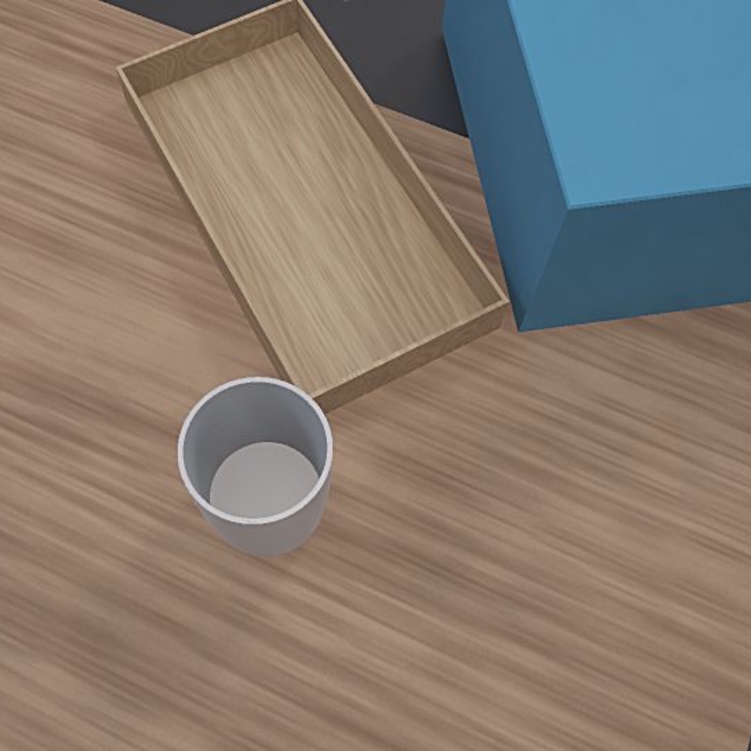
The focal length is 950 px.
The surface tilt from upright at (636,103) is 90 deg.
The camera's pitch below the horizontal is 66 deg.
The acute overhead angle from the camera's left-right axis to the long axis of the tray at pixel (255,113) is 61 deg.
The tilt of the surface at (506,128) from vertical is 0 deg.
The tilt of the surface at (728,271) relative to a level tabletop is 90 deg.
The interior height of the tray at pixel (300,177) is 20 mm.
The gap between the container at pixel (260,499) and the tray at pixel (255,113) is 10 mm.
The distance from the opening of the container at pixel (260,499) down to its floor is 50 mm.
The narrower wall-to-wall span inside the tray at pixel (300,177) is 82 mm.
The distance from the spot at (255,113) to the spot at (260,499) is 175 mm.
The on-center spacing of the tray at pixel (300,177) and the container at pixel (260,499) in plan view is 126 mm.
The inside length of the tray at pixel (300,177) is 168 mm.
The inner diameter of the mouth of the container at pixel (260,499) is 45 mm.
